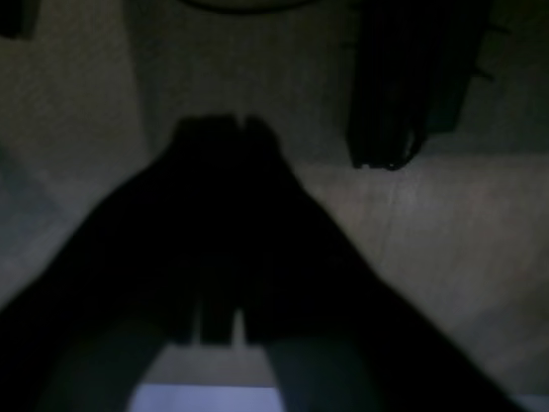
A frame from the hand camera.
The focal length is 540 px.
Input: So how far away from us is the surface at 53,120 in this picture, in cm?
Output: about 77.6 centimeters
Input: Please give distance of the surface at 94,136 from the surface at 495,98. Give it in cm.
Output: about 57.7 centimeters
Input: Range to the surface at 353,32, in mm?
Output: about 697 millimeters
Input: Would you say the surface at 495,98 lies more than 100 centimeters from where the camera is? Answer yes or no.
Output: no
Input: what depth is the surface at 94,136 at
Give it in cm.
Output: about 79.7 centimeters
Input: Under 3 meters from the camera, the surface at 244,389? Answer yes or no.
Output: yes
